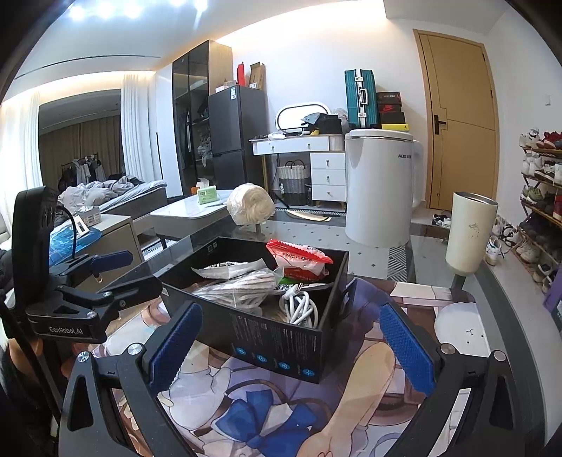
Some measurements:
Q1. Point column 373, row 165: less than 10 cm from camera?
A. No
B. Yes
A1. A. No

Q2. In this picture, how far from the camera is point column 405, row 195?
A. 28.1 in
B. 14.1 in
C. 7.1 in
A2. B. 14.1 in

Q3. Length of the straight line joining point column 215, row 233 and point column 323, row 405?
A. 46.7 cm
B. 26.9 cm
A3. A. 46.7 cm

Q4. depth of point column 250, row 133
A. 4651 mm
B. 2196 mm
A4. B. 2196 mm

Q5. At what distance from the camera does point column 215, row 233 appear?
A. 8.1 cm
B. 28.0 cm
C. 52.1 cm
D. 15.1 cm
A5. C. 52.1 cm

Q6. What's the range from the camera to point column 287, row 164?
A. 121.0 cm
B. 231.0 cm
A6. B. 231.0 cm

